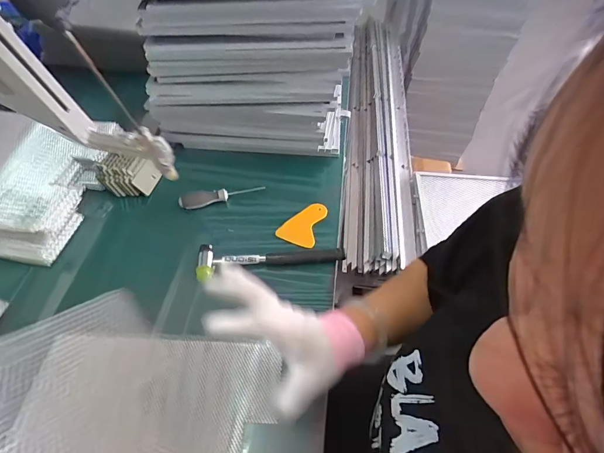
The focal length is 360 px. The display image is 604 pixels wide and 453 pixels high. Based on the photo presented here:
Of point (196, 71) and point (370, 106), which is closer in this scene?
point (196, 71)

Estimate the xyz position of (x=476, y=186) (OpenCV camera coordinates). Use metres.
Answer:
(0.456, -0.105, 0.936)

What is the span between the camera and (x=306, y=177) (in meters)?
0.774

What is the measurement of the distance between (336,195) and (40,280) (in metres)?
0.611

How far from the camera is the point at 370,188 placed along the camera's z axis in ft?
3.267

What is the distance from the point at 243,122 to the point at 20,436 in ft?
1.840

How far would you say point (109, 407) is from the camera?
309 mm

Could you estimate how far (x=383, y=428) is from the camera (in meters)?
0.331

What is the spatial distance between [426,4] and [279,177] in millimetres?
1072

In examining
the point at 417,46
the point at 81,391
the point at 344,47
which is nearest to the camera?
the point at 81,391

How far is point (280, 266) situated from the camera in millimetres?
603

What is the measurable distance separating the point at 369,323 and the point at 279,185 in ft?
1.462

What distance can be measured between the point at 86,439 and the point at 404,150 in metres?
0.930

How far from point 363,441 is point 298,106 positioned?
63.9 centimetres

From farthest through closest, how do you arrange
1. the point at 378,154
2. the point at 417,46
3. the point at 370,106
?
the point at 417,46 > the point at 370,106 > the point at 378,154

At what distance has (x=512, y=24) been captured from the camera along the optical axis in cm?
130.2

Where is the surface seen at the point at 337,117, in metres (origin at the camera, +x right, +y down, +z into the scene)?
(0.080, -0.244, 0.806)

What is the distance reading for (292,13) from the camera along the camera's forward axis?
1.809 ft

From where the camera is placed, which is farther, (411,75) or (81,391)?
(411,75)

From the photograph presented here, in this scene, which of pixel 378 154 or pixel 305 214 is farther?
pixel 378 154

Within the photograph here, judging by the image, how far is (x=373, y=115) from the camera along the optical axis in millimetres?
1084

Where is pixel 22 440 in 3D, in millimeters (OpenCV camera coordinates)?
(-209, 160, 269)

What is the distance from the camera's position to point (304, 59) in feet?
1.940
